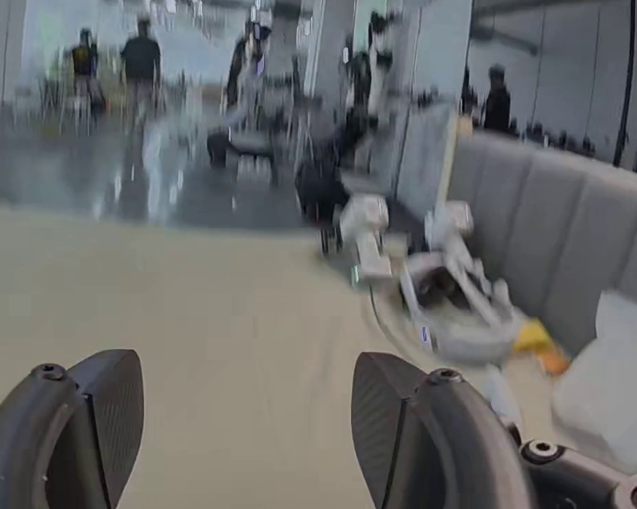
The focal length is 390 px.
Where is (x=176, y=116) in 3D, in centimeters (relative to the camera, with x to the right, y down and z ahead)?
(-232.6, -226.1, 591.4)

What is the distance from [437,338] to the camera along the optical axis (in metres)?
0.695

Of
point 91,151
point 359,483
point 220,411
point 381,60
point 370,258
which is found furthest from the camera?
point 91,151

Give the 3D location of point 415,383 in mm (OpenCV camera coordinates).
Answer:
(21, 28, 81)

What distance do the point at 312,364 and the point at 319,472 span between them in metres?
0.203

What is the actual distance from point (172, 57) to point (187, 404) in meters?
6.694

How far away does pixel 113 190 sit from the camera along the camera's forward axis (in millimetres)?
2737

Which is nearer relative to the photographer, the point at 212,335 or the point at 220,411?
the point at 220,411

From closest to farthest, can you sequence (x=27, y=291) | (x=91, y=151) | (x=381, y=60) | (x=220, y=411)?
(x=220, y=411), (x=27, y=291), (x=381, y=60), (x=91, y=151)

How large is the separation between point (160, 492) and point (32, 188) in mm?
2959

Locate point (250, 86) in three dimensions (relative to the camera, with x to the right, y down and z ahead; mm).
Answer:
(-655, -1690, 3658)

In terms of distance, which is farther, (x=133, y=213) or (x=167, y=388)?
(x=133, y=213)

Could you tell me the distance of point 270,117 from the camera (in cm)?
410.1

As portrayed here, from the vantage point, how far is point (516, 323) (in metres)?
0.676

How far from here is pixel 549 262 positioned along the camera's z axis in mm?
765

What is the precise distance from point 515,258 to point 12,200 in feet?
9.245

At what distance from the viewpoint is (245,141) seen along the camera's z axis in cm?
380.9

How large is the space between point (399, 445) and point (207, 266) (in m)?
0.801

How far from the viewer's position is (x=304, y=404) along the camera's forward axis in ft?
1.706

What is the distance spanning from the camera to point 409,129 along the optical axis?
337.8 centimetres

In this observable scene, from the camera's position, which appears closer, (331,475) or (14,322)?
(331,475)

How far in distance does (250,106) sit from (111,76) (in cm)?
342.3

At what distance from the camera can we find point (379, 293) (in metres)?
0.862
